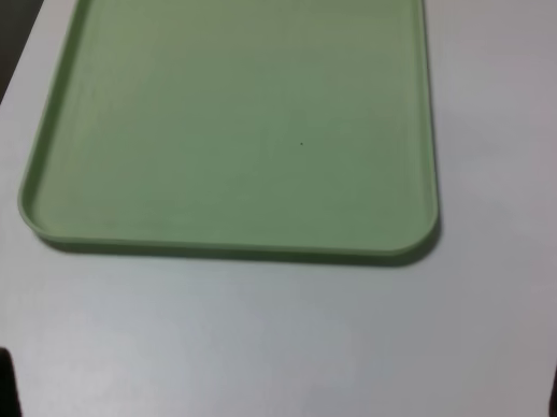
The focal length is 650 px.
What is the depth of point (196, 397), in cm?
34.7
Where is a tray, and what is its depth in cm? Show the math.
Location: (237, 111)
Opposite edges: (44, 113), (429, 113)
Apparent size = 429 - 44 = 385 px
Actual size ≈ 25.8 cm
Distance = focal length · actual size / apparent size = 650 · 25.8 / 385 = 43.6 cm
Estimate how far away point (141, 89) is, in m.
0.461
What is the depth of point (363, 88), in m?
0.456
